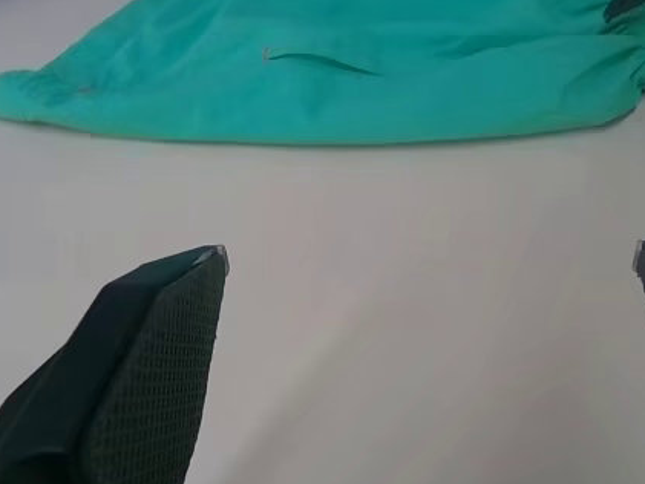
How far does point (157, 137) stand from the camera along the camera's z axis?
28.0cm

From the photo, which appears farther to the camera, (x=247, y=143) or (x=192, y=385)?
(x=247, y=143)

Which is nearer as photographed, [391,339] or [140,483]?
[140,483]

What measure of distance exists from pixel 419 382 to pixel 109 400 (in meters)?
0.130

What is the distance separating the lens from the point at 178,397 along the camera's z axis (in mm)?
82

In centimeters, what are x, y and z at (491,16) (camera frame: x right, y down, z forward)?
(8.1, -11.0, 28.1)

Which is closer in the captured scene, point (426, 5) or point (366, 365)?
point (366, 365)

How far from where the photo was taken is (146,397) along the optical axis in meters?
0.072

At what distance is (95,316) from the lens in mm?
75

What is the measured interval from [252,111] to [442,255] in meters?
0.112

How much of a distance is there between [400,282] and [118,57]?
205 mm

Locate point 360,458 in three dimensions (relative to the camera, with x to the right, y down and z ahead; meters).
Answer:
(0.011, 0.060, 0.170)

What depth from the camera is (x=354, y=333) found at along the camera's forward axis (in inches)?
7.80

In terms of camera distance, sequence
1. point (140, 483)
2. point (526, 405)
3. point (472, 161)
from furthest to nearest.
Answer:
point (472, 161) > point (526, 405) > point (140, 483)

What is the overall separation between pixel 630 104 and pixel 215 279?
0.208 meters

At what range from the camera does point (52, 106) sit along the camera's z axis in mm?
300

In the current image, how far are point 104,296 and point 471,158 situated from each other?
0.194 metres

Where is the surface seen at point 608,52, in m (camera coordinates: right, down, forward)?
(0.120, -0.080, 0.239)

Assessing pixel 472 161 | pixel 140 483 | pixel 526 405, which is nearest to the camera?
pixel 140 483

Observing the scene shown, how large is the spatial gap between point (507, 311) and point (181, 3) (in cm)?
25.6

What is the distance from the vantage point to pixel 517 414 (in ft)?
0.540

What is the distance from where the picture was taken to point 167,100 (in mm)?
287

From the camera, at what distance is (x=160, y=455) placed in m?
0.076
